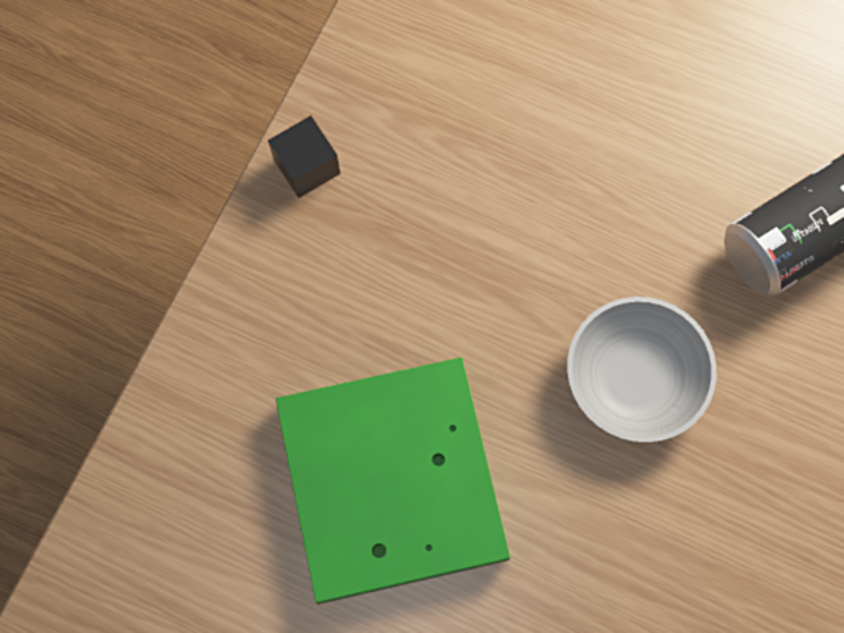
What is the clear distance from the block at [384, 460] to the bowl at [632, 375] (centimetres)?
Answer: 6.0
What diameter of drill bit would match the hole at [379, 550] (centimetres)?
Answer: 0.9
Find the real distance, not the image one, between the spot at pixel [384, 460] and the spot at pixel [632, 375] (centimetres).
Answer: 16.7
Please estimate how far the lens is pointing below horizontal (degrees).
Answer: 74
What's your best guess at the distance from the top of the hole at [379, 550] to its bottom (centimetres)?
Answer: 1.5
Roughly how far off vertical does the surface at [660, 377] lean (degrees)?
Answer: 90
